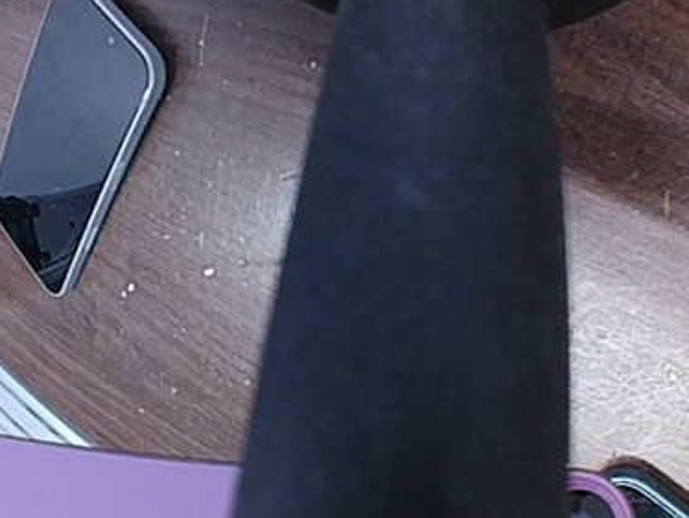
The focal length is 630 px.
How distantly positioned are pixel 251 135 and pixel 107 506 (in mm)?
138

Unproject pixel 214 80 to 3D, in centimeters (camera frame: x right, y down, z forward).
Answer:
(-4.5, -6.2, 20.9)

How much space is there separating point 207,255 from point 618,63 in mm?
162

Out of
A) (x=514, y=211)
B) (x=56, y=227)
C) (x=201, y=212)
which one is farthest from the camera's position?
(x=56, y=227)

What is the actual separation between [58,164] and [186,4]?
9.9 centimetres

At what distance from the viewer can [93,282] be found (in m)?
0.280

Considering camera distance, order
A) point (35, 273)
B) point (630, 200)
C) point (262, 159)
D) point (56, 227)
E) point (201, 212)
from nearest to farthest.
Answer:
point (630, 200) < point (262, 159) < point (201, 212) < point (56, 227) < point (35, 273)

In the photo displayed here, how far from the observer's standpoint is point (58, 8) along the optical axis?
8.76 inches

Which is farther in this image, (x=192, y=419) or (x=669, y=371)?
(x=192, y=419)

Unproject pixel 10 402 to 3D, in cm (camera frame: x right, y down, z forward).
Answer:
(-22.6, 9.8, 37.4)

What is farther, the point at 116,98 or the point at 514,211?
the point at 116,98

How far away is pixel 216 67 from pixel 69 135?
8.2cm

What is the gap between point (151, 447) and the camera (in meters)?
0.304

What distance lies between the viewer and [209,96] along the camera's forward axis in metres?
0.213

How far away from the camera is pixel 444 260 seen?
0.030m

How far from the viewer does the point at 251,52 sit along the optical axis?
0.651 ft

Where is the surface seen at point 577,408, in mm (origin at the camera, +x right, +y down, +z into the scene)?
(74, 48, 186)

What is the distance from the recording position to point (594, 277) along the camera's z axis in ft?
0.559

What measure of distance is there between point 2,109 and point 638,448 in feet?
1.027

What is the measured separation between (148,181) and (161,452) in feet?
0.472

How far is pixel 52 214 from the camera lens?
0.267m

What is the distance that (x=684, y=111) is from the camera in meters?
0.143

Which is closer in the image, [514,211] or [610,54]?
[514,211]
